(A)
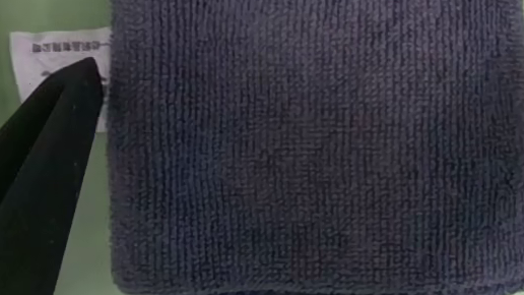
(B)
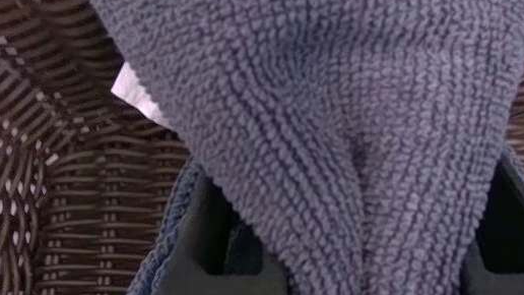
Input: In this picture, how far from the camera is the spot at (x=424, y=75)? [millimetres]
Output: About 81mm.
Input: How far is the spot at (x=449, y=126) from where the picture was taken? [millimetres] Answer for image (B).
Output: About 81mm.
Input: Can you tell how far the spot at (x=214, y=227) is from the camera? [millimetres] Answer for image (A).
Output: About 133mm.
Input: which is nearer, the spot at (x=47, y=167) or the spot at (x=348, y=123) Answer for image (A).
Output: The spot at (x=47, y=167).
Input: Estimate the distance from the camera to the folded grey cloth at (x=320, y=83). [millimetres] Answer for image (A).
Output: About 131mm.
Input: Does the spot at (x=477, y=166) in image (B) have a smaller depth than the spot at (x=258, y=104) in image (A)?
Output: Yes.
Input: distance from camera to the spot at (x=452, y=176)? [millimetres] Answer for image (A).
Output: About 132mm.
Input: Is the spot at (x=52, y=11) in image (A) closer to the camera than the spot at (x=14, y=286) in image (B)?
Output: Yes.
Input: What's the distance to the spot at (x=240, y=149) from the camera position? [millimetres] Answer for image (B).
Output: About 81mm.
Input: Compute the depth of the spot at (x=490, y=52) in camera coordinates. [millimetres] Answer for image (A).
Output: About 131mm.
